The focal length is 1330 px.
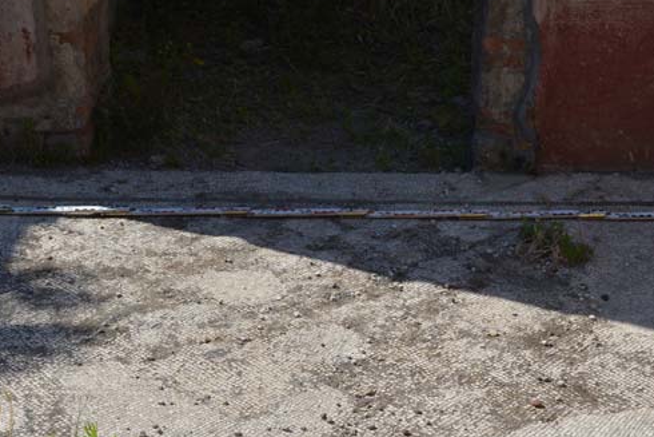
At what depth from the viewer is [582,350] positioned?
3.58m

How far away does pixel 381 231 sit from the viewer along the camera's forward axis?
4273 mm

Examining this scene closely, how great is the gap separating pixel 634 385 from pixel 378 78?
2.66m

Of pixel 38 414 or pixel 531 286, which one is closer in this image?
pixel 38 414

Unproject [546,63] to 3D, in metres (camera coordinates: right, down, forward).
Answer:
(0.75, -0.53, 4.54)

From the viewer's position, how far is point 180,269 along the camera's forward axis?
4.03 meters

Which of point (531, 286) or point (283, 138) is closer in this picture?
point (531, 286)

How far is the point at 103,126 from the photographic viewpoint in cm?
491

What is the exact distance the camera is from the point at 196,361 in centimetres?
351

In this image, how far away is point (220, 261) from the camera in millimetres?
4079

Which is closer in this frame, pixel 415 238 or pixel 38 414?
pixel 38 414

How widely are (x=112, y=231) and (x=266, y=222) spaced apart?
0.49 meters

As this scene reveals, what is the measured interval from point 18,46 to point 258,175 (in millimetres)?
923

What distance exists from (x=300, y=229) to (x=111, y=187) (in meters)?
0.74

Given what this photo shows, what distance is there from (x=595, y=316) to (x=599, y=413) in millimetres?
537

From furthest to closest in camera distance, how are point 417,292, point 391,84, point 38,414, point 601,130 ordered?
point 391,84
point 601,130
point 417,292
point 38,414

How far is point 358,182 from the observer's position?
4673mm

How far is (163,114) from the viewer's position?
17.0 ft

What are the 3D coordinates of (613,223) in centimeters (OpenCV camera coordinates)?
(93, 2, 431)

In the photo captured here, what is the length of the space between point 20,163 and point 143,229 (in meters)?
0.72

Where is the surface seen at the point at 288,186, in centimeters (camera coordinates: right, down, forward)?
(-13, -11, 463)

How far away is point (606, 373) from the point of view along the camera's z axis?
346cm

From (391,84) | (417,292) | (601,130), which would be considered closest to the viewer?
(417,292)
